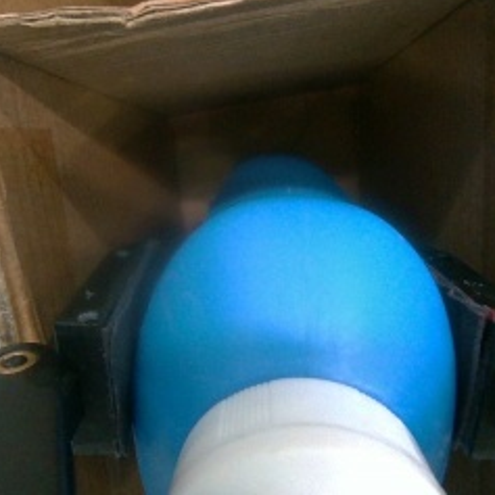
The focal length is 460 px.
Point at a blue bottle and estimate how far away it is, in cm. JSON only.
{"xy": [295, 295], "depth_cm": 6.7}
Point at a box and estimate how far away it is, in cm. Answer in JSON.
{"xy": [51, 109], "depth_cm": 8.5}
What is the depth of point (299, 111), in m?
0.222
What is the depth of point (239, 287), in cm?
6.9
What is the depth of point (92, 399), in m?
0.073
